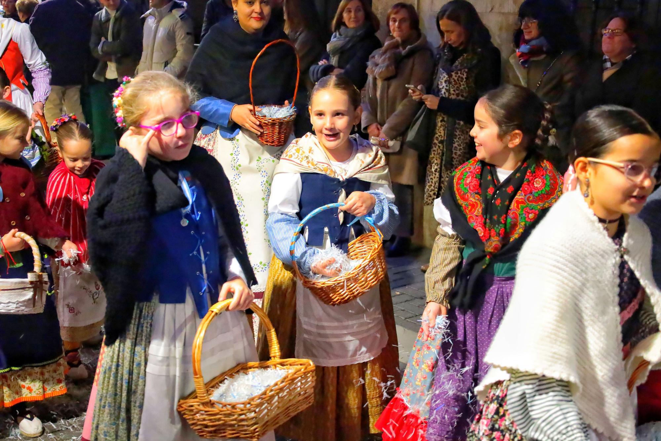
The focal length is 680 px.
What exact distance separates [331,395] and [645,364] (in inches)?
62.4

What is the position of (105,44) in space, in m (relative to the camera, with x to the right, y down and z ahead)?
(-2.31, -1.80, 7.00)

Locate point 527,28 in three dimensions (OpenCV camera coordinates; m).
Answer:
(1.33, -1.29, 4.59)

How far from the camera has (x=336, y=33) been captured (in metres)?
6.02

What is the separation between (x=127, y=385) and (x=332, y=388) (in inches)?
44.9

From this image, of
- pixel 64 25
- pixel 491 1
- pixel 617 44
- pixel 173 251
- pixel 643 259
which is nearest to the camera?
pixel 643 259

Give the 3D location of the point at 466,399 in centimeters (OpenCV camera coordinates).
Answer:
(58, 77, 293)

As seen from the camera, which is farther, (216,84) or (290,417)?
(216,84)

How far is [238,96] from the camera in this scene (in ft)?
13.1

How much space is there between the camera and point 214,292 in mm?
2725

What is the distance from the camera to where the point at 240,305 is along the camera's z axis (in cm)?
264

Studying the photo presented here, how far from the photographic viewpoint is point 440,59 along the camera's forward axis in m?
5.43

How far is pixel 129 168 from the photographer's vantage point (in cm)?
247

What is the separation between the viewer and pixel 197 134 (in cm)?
426

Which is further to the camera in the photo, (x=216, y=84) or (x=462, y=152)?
(x=462, y=152)

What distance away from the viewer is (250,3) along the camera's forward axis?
12.5ft

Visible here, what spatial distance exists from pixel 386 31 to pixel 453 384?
13.2 feet

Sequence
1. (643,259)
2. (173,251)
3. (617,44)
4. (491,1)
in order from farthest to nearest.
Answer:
1. (491,1)
2. (617,44)
3. (173,251)
4. (643,259)

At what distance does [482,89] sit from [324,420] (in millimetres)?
2906

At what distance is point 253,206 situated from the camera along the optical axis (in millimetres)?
3904

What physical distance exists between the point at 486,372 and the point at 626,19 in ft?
7.25

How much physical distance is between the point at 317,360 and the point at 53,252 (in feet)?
5.13

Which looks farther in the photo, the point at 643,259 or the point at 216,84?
the point at 216,84
